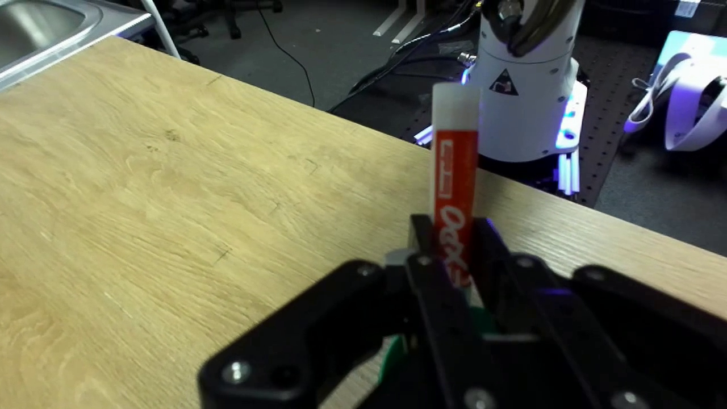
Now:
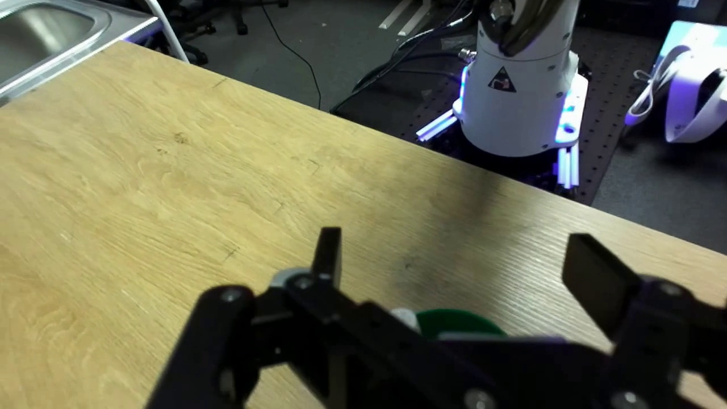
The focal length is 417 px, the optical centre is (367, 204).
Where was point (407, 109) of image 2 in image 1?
[404, 113]
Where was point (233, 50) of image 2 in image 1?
[225, 54]
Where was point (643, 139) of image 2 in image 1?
[642, 147]
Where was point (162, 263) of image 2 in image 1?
[149, 265]
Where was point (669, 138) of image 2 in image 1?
[668, 146]
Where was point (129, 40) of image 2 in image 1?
[121, 35]
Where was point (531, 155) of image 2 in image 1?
[532, 160]
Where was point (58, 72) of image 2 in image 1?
[44, 67]
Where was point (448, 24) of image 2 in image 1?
[446, 29]
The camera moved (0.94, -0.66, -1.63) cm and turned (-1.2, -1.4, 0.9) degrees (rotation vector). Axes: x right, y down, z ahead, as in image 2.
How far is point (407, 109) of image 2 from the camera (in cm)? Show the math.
Match in image 1: (404, 113)
Lens distortion: small
Corrected for the turn = (404, 113) rotated by (1.2, 1.4, -0.9) degrees = (413, 103)
Disparity in x = 413 − 407 = 6 px, too small to triangulate
Depth by eye ≈ 70.5 cm
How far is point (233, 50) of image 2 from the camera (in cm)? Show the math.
Match in image 1: (225, 54)
Lens distortion: small
Corrected for the turn = (225, 54) rotated by (1.2, 1.4, -0.9) degrees = (233, 47)
Disparity in y = 47 − 50 = -3 px, too small to triangulate
Depth by eye ≈ 210.0 cm
